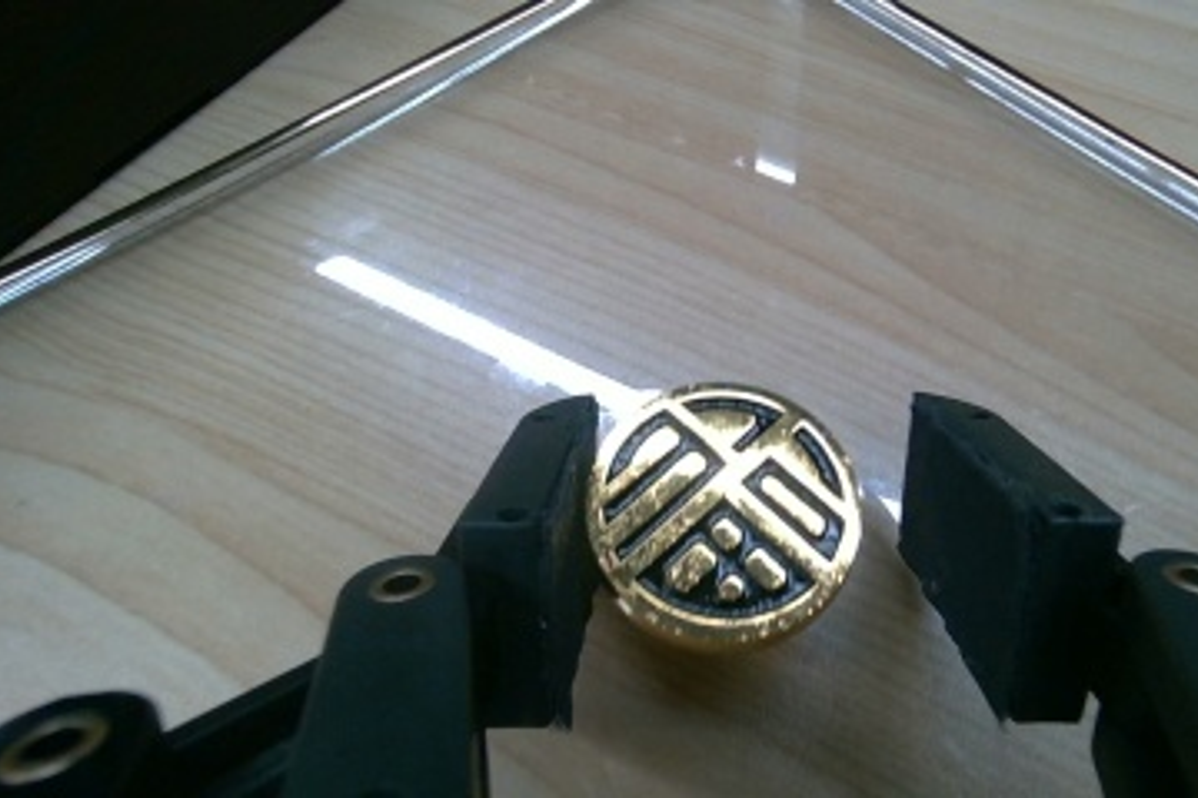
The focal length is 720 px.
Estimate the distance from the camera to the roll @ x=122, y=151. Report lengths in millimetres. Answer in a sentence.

I don't see the roll anywhere in the frame.

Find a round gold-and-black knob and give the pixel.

x=720, y=513

